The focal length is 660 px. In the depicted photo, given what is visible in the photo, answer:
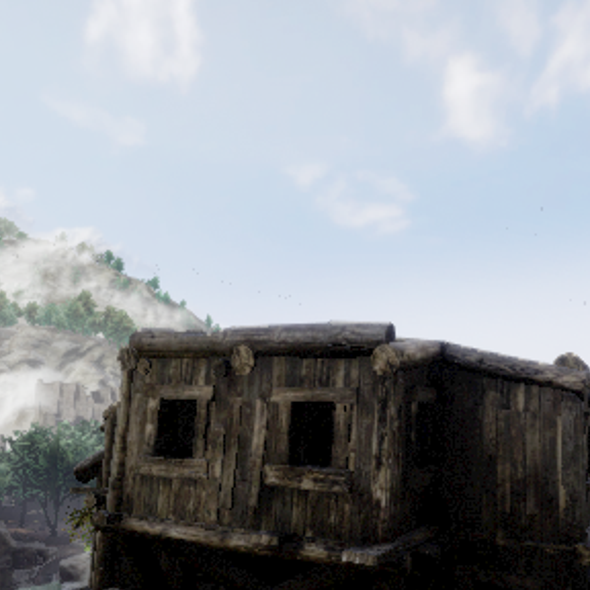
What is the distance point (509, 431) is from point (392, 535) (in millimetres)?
2979

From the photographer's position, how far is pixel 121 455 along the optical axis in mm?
10496

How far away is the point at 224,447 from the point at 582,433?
5501 millimetres

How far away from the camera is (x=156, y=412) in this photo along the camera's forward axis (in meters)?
10.4

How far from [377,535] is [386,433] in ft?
4.49

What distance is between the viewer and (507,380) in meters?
10.3

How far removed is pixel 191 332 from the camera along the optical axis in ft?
35.0

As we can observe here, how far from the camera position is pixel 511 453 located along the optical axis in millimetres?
9876

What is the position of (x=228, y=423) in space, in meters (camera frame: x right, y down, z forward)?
(-0.99, 2.01, 9.76)

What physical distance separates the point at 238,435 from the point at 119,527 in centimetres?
255

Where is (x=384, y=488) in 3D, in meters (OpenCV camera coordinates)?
(1.19, 2.62, 8.32)

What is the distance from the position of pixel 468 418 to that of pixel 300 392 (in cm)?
306

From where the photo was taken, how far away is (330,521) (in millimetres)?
8559

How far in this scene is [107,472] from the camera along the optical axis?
1333 centimetres

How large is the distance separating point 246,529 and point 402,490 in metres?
2.32

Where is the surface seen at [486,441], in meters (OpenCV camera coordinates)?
(3.09, 2.42, 10.11)

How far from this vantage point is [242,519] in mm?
9199

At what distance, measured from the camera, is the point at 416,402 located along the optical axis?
9427 mm
